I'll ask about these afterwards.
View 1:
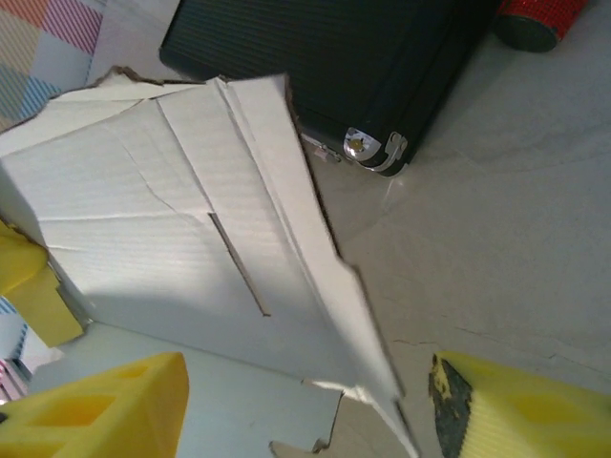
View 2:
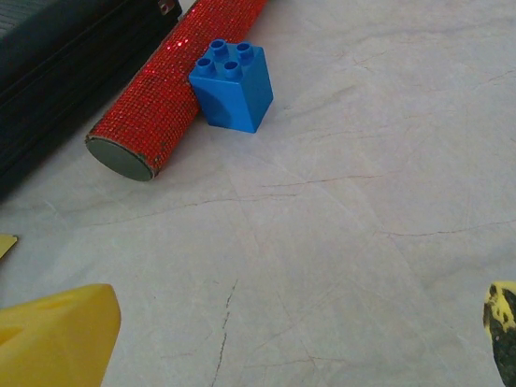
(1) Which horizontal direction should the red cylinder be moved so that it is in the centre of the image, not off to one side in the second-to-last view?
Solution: left
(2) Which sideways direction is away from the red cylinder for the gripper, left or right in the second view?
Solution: right
